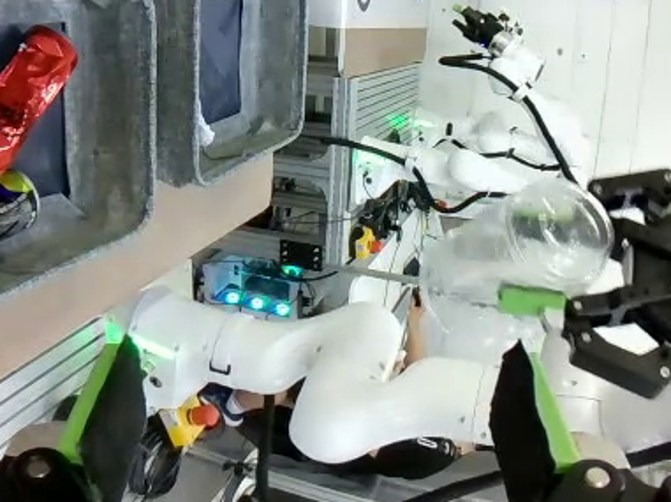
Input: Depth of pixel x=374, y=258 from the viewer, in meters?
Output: Roughly 2.136 m.
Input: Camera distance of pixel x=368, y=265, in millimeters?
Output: Roughly 2108 mm.
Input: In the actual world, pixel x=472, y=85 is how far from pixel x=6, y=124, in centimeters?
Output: Roughly 295.7 cm.
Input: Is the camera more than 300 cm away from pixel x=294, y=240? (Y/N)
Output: N.
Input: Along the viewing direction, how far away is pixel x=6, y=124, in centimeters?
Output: Roughly 41.7 cm.
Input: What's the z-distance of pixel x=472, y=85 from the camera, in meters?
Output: Roughly 3.121 m.
